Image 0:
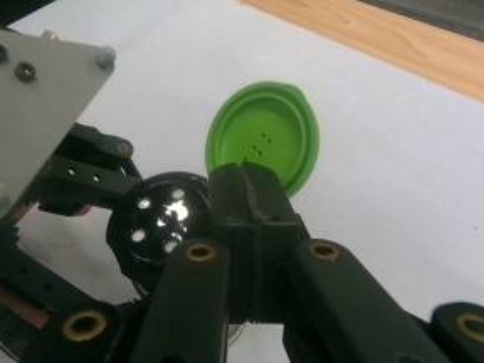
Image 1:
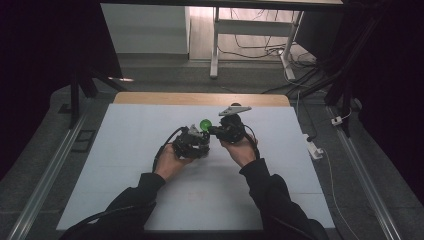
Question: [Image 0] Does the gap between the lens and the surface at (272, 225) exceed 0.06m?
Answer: yes

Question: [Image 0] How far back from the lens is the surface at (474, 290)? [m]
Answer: 0.200m

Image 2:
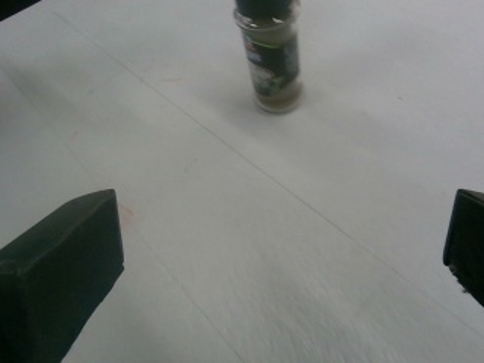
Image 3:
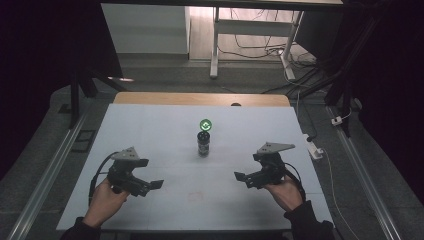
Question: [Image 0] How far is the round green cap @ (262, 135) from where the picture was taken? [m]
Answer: 0.119m

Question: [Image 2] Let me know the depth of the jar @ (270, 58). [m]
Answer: 0.216m

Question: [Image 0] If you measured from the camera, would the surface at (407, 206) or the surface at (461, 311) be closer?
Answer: the surface at (461, 311)

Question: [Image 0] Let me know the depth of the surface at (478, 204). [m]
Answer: 0.228m

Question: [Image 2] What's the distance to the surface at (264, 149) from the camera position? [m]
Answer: 0.246m

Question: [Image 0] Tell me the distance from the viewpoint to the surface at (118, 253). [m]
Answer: 0.111m

